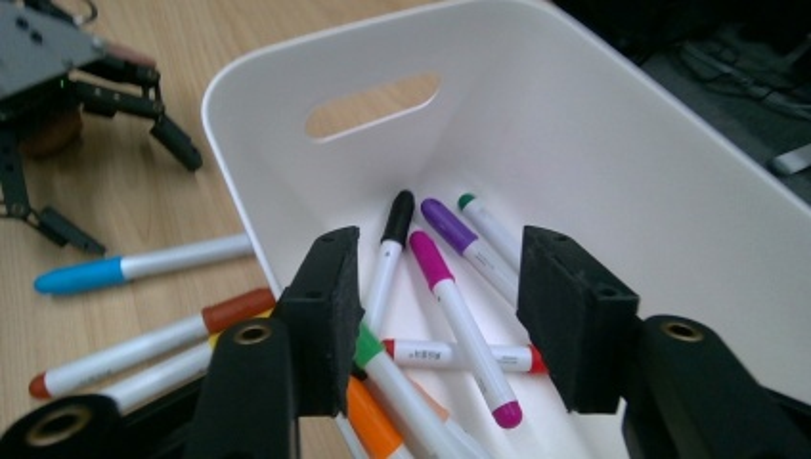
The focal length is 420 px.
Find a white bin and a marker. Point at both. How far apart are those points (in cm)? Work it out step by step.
White bin: pixel (547, 131), depth ~ 24.4 cm
Marker: pixel (496, 391), depth ~ 22.3 cm
Difference across the image ~ 14.9 cm
Depth difference = 24.4 - 22.3 = 2.1 cm
Distance = sqrt(difference across the image**2 + depth difference**2) = sqrt(14.9**2 + 2.1**2) = 15.0 cm
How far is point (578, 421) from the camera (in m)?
0.24
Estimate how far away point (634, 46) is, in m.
1.52
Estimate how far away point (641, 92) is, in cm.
19.0
